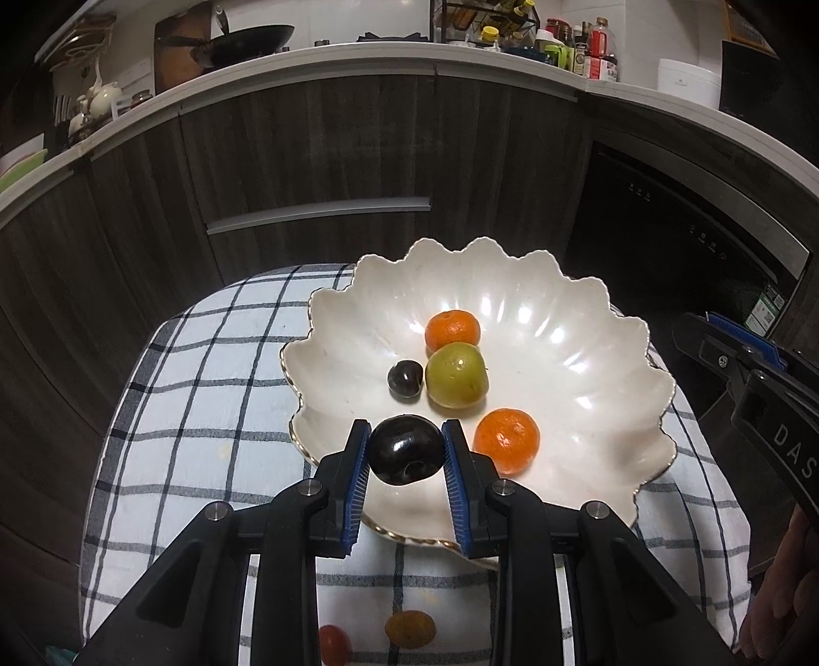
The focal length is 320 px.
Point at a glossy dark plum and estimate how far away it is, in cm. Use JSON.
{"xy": [407, 456], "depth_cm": 10.3}
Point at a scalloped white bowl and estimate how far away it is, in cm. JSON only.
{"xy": [588, 317], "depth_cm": 25.6}
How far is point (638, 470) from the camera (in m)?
0.148
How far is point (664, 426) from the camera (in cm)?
21.4
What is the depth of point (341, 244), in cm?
76.7
